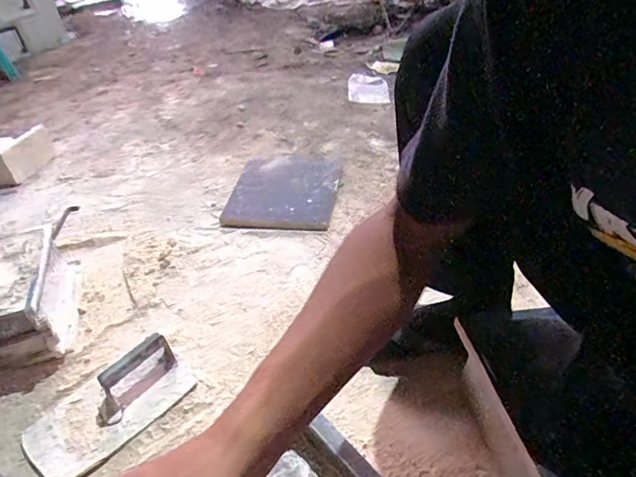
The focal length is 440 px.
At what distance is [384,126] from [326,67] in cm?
56.8

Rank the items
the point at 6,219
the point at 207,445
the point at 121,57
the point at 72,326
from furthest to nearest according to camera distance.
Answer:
the point at 121,57, the point at 6,219, the point at 72,326, the point at 207,445

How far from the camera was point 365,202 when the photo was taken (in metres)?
1.016

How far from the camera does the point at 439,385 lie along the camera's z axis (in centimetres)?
63.5

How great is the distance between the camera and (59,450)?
59.1cm

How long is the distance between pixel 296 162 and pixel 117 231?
1.541ft

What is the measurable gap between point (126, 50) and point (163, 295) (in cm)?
172.0

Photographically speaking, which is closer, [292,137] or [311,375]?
[311,375]

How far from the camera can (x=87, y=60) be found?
1.867 meters

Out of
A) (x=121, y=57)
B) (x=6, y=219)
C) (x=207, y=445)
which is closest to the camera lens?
(x=207, y=445)

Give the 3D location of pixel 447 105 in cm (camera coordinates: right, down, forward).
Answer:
(14.9, -15.4, 51.4)

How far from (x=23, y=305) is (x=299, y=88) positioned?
118.2cm

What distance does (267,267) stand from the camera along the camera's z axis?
869 mm

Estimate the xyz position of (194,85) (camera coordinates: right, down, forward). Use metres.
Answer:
(-0.469, -0.583, 1.648)

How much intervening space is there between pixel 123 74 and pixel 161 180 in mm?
954

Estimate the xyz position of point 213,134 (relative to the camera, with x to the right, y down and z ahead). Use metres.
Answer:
(-0.319, -0.316, 1.317)

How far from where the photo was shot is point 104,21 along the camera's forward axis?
2.217m

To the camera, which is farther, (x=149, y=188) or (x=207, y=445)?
(x=149, y=188)

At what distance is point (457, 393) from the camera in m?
0.626

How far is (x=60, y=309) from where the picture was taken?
0.736 m

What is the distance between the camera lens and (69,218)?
3.221 feet

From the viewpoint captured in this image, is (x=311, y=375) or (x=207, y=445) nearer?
(x=207, y=445)

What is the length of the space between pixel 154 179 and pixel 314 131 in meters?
0.482
